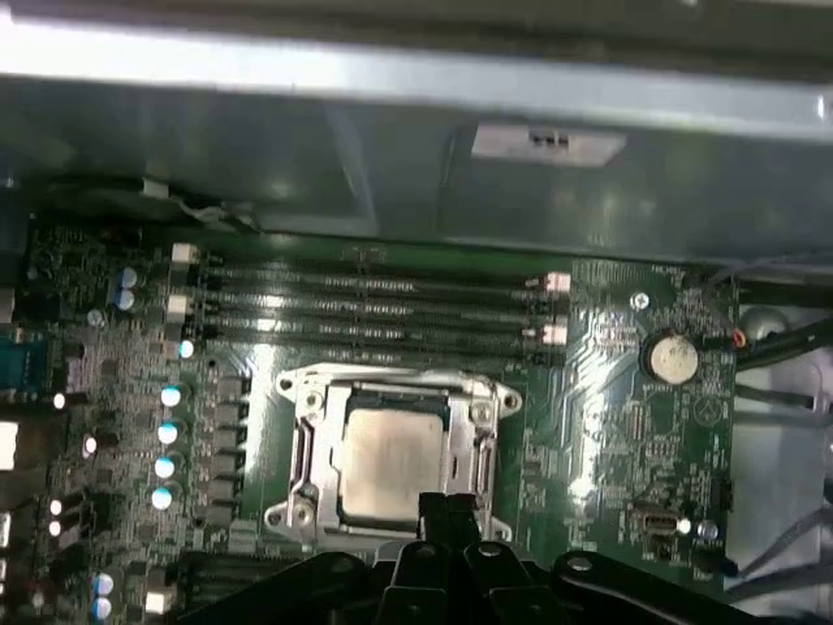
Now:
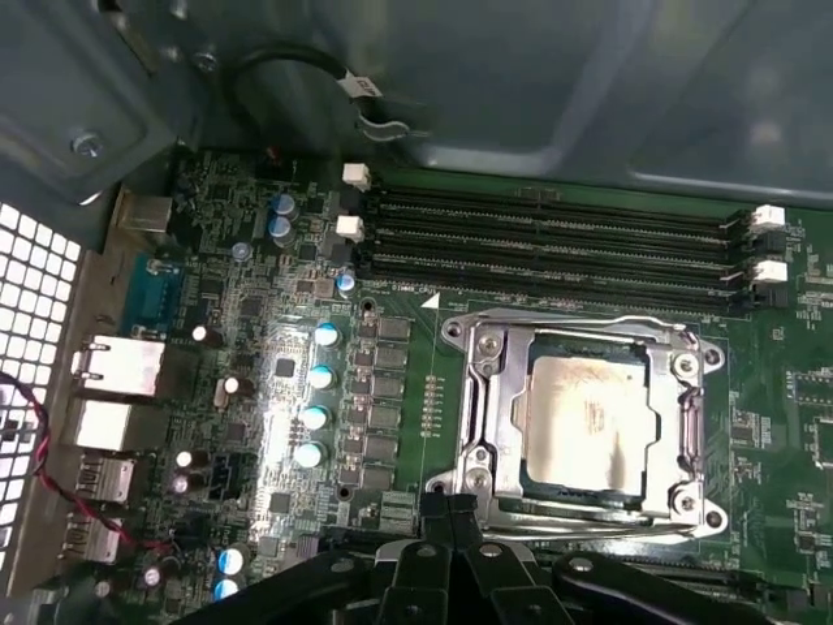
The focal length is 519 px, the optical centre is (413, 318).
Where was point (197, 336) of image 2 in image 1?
[57, 404]
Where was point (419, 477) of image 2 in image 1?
[260, 507]
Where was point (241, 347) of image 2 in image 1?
[103, 403]
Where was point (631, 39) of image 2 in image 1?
[370, 181]
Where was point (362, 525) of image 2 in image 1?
[214, 548]
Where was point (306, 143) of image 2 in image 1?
[145, 216]
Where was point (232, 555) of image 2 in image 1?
[103, 579]
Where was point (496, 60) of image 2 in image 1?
[269, 182]
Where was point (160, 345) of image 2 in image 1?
[15, 426]
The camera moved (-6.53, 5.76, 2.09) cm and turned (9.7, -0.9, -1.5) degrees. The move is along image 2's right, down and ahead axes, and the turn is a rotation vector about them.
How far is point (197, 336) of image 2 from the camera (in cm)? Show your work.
In image 1: (57, 404)
Lens distortion: small
With the camera's turn undone = (57, 404) rotated by (-9.7, 0.9, 1.5) degrees = (51, 487)
Parallax in y = 487 - 336 = 151 px
Pixels from centre = 487 - 318 = 169 px
Depth = (focal length * move down - pixels from centre * move ahead) / parallax = (519 * 5.76 - 169 * 2.09) / 151 = (2989.44 - 353.21) / 151 = 2636.23 / 151 = 17.5 cm
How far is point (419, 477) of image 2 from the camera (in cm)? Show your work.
In image 1: (260, 507)
Lens distortion: small
With the camera's turn undone = (260, 507) rotated by (-9.7, 0.9, 1.5) degrees = (250, 608)
Parallax in x = 250 - 419 = -169 px
Pixels from centre = 250 - 413 = -163 px
Depth = (focal length * move right - pixels from centre * move ahead) / parallax = (519 * (-6.53) - (-163) * 2.09) / (-169) = (-3389.07 - (-340.67)) / (-169) = -3048.4 / (-169) = 18.0 cm
